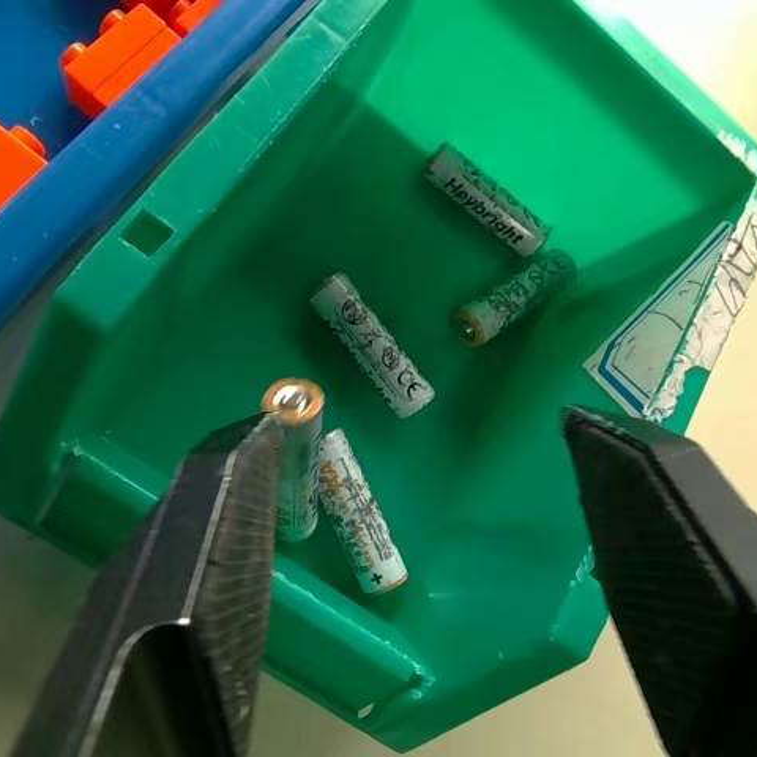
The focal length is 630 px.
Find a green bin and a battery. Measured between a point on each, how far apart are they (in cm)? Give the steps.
Green bin: at (593, 106), depth ~ 17.7 cm
Battery: at (404, 387), depth ~ 18.9 cm
Offset across the image ~ 9.7 cm
Depth offset = 18.9 - 17.7 = 1.2 cm
Distance = sqrt(offset across the image**2 + depth offset**2) = sqrt(9.7**2 + 1.2**2) = 9.8 cm
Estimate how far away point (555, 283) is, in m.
0.220
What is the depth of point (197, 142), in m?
0.109
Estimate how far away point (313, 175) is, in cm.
20.4
